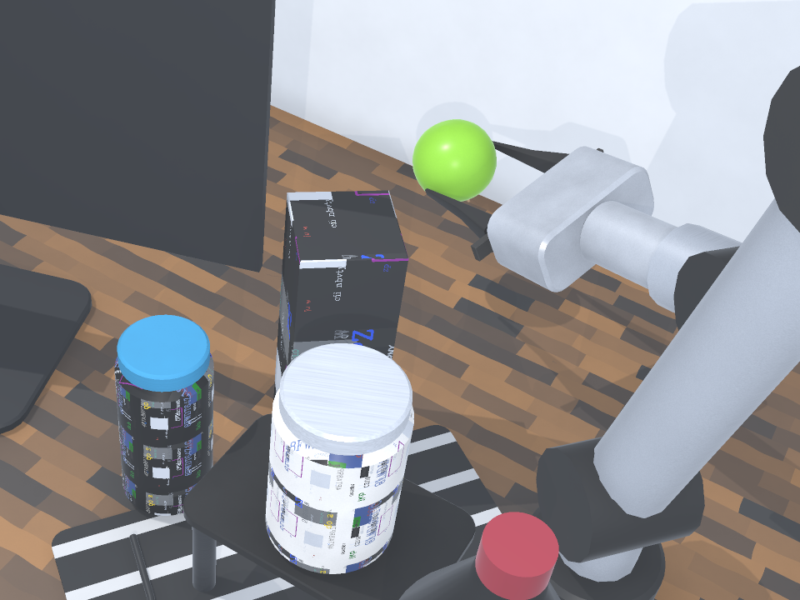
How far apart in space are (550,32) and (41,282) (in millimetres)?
481

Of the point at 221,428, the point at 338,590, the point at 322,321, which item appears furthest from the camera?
the point at 221,428

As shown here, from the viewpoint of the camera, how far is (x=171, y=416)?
28.51 inches

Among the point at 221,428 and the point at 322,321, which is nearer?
the point at 322,321

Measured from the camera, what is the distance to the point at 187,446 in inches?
29.58

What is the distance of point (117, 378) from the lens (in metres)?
0.72

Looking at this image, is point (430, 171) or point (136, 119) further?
point (430, 171)

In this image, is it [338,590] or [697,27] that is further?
[697,27]

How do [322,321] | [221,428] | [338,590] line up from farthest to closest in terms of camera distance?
[221,428] > [322,321] > [338,590]

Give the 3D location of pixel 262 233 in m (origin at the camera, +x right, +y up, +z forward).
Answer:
(-0.092, 0.045, 0.768)

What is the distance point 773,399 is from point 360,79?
48.9 cm

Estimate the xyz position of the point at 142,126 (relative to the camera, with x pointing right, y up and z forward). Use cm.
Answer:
(-16.3, 11.0, 72.2)

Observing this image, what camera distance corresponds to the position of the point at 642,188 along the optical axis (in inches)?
31.61

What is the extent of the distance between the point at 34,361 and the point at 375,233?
1.053 ft

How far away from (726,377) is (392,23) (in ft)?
1.95

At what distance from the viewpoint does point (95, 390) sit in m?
0.88

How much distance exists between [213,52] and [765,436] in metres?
0.55

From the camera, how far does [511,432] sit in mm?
900

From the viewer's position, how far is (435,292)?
1011 millimetres

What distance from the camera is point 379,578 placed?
2.262ft

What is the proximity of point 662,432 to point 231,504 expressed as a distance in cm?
27.1

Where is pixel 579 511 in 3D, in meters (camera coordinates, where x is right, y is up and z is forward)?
(0.111, -0.131, 0.708)

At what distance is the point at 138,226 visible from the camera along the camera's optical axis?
0.78m
